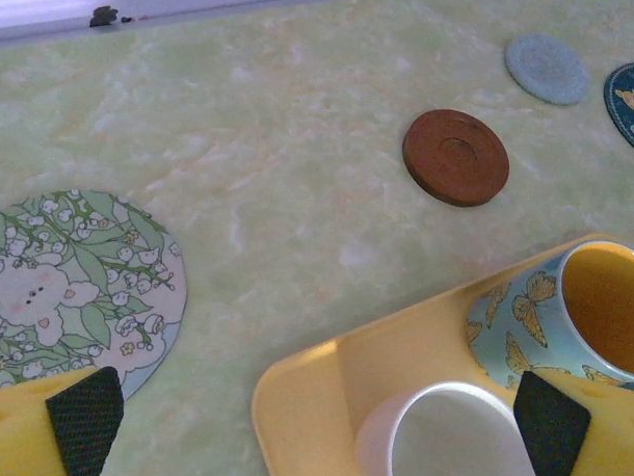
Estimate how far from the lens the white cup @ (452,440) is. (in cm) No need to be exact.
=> 27cm
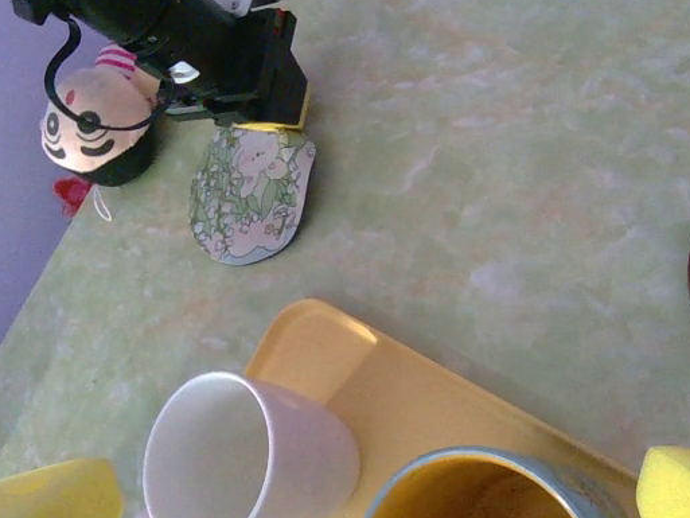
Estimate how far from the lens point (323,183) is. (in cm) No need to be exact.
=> 41cm
